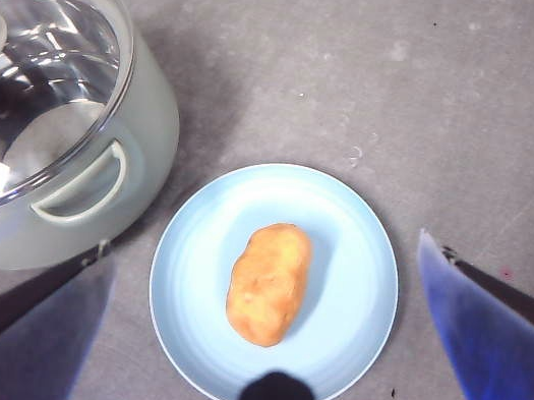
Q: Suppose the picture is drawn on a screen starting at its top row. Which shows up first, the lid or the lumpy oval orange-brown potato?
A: the lid
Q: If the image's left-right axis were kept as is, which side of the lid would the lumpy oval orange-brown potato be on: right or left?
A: right
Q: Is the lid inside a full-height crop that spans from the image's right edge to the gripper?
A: no
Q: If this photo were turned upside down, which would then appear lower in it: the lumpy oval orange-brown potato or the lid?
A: the lid
